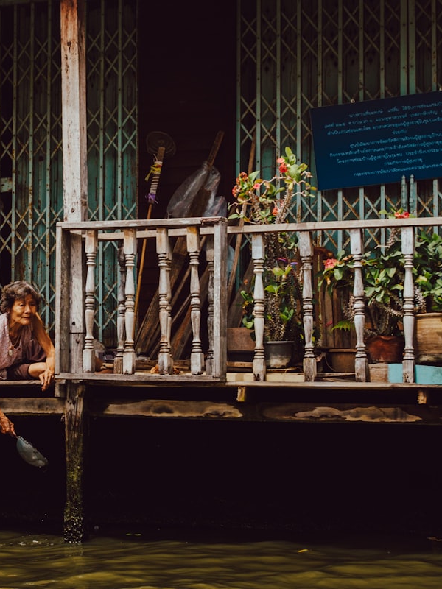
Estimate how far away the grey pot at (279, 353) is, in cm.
694.1
